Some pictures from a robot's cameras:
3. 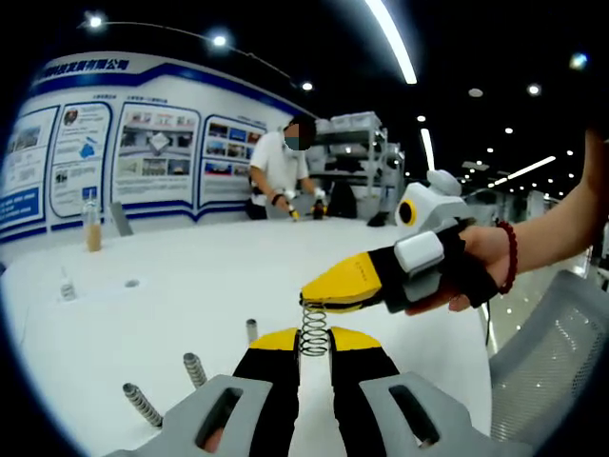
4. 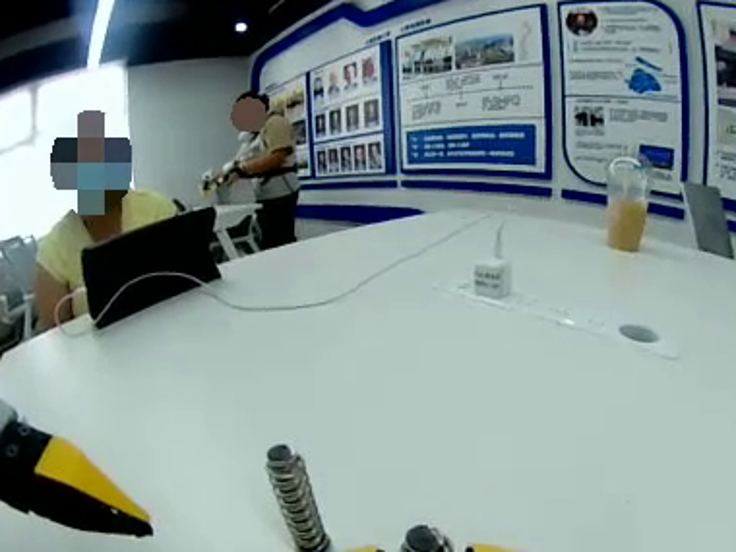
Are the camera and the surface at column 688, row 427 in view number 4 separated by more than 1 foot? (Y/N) N
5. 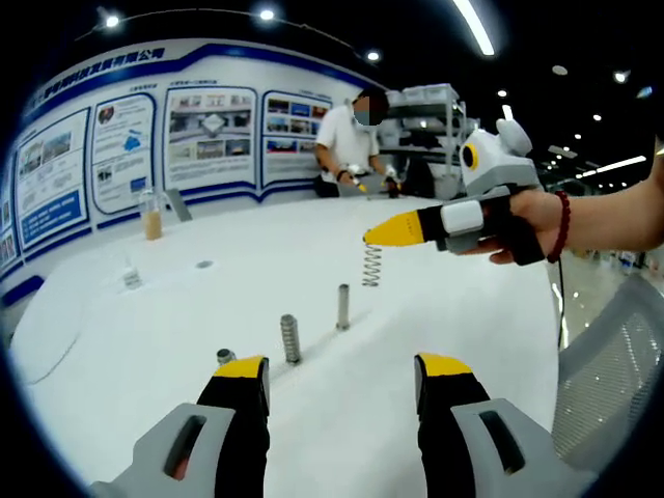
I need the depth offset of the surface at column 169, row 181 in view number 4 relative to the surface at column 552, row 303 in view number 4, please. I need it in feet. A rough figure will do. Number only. 13
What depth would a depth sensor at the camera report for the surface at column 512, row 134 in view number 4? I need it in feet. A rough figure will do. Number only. 7
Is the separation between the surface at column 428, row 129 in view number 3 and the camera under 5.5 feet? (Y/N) N
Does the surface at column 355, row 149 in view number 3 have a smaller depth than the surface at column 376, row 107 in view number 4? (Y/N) N
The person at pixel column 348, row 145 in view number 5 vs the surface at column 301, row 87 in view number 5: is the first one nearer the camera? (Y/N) Y
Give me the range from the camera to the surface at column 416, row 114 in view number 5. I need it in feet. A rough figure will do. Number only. 7
